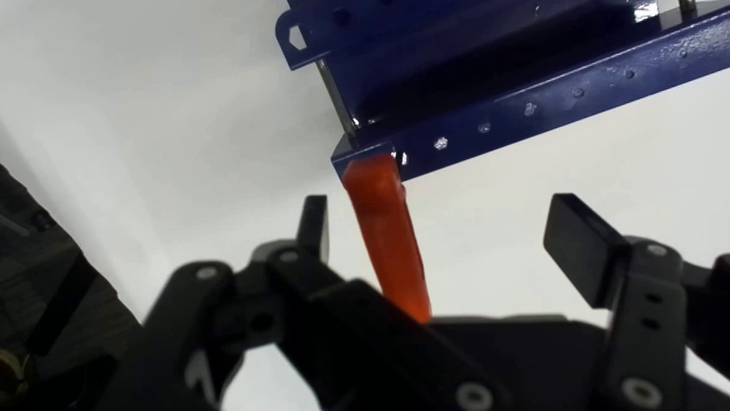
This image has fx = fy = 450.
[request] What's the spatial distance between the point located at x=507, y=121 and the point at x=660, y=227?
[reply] About 15.4 centimetres
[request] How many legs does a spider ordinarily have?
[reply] A spider ordinarily has eight legs.
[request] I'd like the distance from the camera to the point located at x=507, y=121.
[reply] About 23.6 centimetres
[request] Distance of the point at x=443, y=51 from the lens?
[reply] About 28.0 centimetres
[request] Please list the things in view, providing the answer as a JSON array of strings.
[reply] ["black gripper", "elongated orange-red object", "glossy dark blue structure", "white surface", "dark cluttered area"]
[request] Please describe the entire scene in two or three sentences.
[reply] A black robotic gripper with open fingers is positioned above a white surface, near an elongated orange-red object. At the top of the view is a glossy dark blue structure with a row of small marks or holes along its edge. A dark, cluttered area is visible beyond the white surface at the lower left.
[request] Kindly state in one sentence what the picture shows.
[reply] The picture shows a black gripper near an elongated orange-red object that meets the corner of a glossy blue structure over a white surface.
